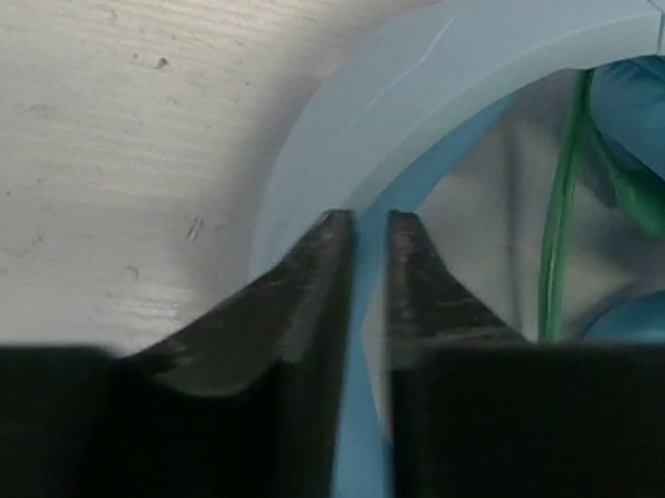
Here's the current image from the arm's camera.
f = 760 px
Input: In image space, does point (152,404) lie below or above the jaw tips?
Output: below
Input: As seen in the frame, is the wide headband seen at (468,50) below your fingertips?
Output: no
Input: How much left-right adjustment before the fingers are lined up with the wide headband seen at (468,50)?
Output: right by 2.0 centimeters
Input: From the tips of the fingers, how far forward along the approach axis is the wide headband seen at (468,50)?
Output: 3.1 centimeters
